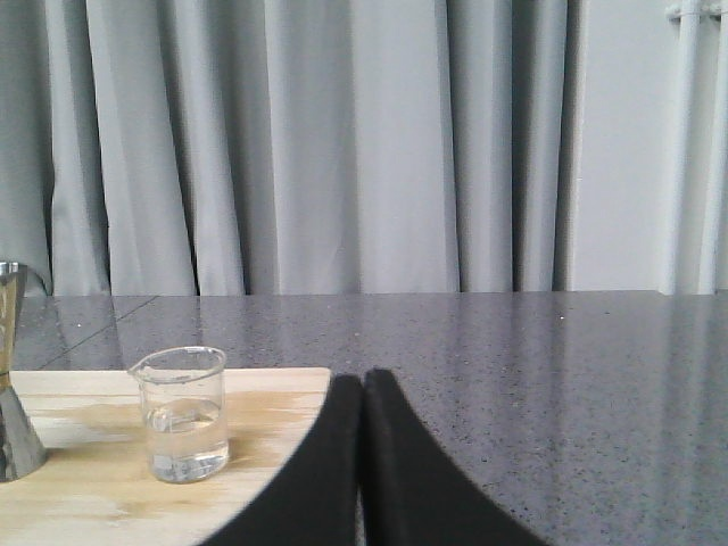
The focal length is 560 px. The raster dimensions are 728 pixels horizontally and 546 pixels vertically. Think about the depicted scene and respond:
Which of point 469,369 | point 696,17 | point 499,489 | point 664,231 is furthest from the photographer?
point 664,231

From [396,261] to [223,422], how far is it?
0.47m

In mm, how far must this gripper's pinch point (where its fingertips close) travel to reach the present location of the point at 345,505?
48

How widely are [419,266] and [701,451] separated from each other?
1.472ft

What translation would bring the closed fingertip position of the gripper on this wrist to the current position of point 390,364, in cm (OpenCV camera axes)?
(2.0, 6.3, 39.1)

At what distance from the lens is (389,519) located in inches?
2.66

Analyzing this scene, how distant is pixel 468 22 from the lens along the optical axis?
69.9cm

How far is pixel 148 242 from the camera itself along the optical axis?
2.520ft

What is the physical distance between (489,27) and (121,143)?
0.49 metres

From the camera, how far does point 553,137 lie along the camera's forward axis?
2.367 feet

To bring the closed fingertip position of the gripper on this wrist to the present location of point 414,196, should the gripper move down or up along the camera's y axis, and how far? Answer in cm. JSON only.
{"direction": "up", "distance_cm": 11.8}

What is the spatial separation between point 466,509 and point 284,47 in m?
0.71

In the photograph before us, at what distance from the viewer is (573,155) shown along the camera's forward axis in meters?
0.72

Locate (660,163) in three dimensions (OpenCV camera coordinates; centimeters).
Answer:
(36.8, -12.3, 70.8)

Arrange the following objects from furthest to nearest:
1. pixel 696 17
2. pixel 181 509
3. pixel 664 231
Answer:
pixel 664 231, pixel 696 17, pixel 181 509

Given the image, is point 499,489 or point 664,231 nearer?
point 499,489

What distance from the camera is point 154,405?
295 millimetres

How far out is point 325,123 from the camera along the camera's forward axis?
2.420 feet

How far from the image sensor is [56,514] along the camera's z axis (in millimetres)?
276

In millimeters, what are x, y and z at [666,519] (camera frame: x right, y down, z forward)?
(150, 130, 284)

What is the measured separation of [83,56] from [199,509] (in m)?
0.67

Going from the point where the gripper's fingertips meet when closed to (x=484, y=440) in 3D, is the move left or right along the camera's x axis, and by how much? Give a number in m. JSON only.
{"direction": "right", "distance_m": 0.075}

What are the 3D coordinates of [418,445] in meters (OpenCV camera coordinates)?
(0.008, 0.028, 0.085)

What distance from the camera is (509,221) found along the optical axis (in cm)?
75.0

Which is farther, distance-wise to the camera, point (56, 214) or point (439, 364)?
point (56, 214)

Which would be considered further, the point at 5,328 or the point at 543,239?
the point at 543,239

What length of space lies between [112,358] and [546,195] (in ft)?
1.81
